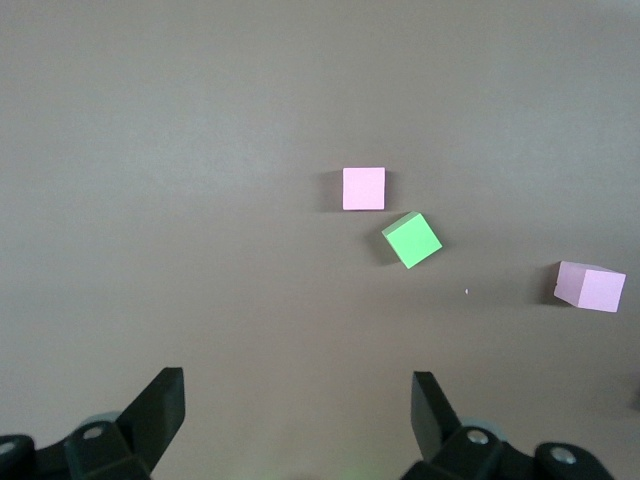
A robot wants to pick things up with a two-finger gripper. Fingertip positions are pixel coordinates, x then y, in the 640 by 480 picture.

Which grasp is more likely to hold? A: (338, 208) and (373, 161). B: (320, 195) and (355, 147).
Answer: A

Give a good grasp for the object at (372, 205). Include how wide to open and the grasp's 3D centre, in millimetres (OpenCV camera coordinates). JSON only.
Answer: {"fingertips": [[336, 188], [388, 188]], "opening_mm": 79, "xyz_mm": [60, -85, 593]}

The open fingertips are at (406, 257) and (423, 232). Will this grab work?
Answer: No

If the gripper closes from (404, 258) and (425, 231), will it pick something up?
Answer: No

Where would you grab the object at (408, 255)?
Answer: [[387, 253], [432, 223]]

